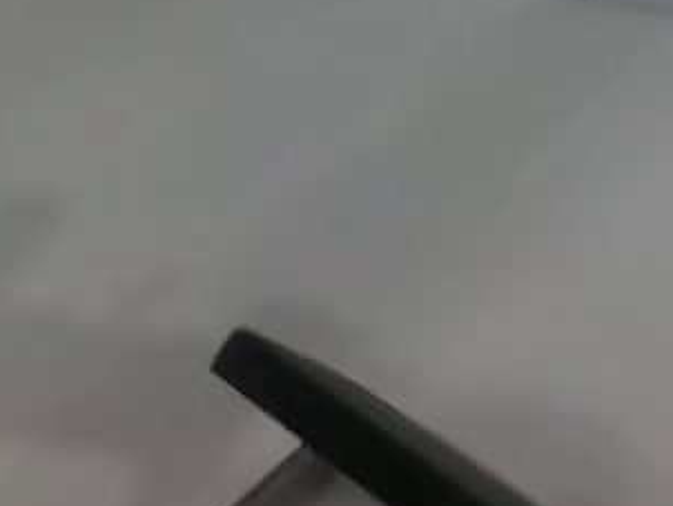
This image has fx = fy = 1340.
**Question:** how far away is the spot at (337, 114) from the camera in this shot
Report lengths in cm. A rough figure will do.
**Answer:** Close to 62 cm.

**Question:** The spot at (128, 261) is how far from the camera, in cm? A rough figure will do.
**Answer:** That's 59 cm.

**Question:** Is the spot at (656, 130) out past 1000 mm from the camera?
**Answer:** no

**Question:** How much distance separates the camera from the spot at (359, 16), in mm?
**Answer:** I'd say 669 mm.

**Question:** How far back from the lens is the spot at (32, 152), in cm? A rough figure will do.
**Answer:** I'd estimate 68 cm.

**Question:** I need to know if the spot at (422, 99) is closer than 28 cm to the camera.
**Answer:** no

